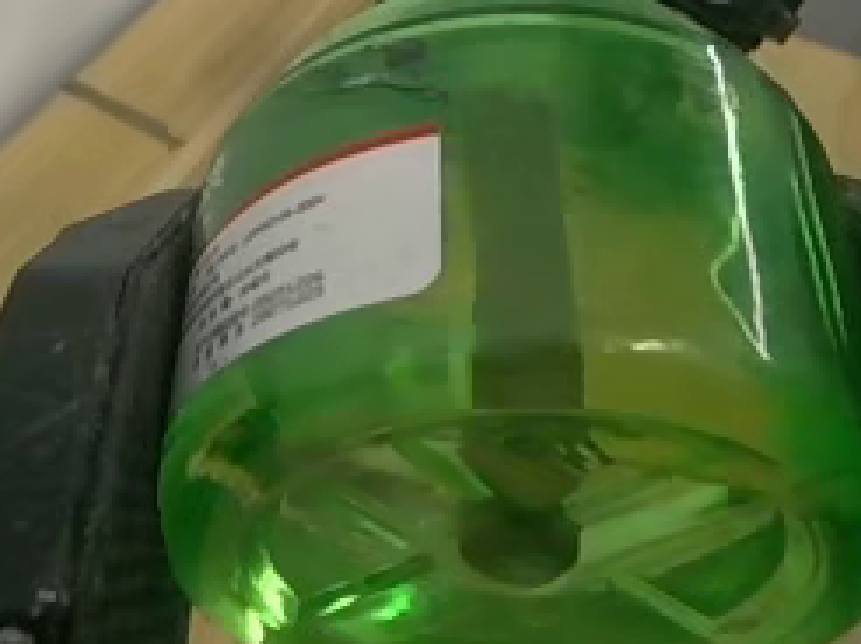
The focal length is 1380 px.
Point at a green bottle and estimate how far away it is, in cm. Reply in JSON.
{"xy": [526, 435], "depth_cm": 6.6}
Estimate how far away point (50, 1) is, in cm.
41.6
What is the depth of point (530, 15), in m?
0.08
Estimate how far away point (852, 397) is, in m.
0.07
